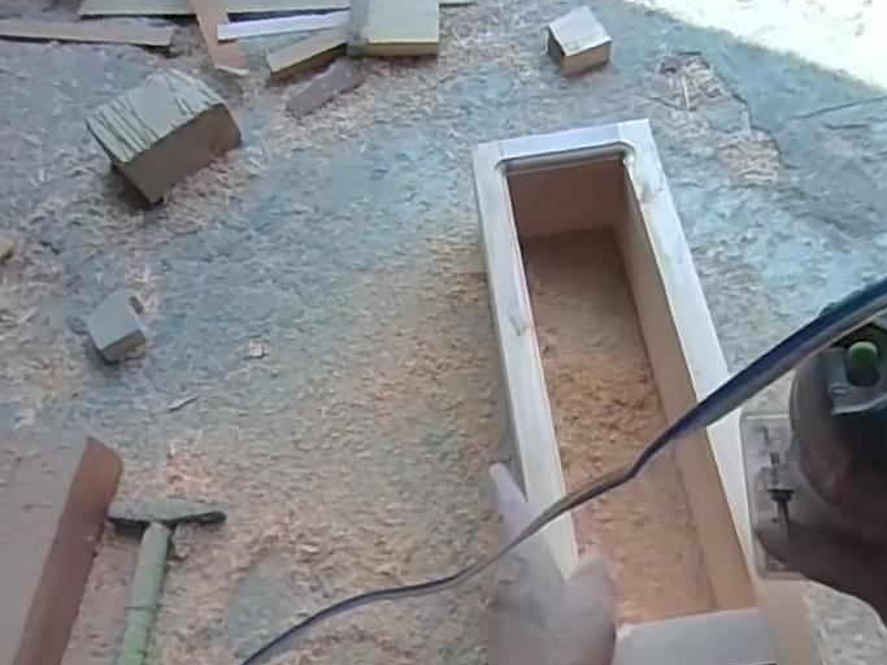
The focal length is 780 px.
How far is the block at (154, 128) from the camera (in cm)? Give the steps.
Edge pixels: (114, 167), (217, 93)
Actual size: about 13.4 cm
Apparent size = sqrt((217 - 114)^2 + (167 - 93)^2) = 127 px
Distance = focal length * actual size / apparent size = 780 * 13.4 / 127 = 82.3 cm
